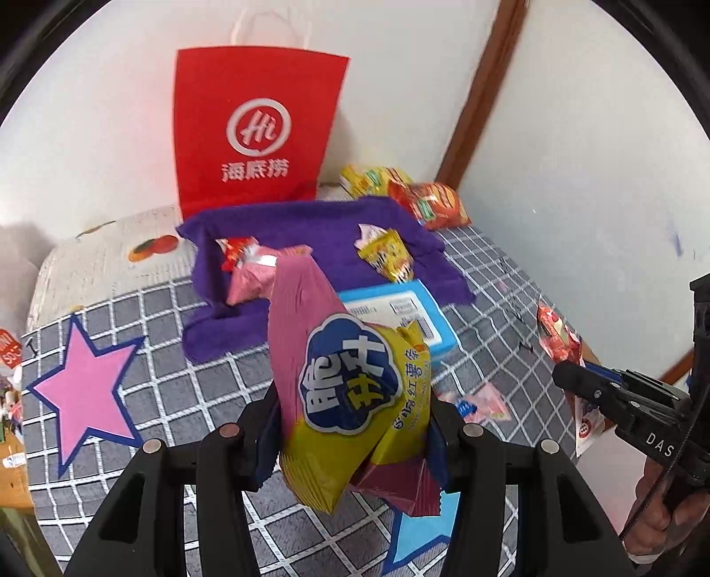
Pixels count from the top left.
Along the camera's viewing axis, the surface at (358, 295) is 263 mm out.
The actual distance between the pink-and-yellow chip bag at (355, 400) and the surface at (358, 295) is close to 190 mm.
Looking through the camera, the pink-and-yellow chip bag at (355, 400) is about 77 mm away.
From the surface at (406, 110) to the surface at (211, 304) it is 585 mm.
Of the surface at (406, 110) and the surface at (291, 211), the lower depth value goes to the surface at (291, 211).
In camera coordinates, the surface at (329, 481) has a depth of 77 mm.
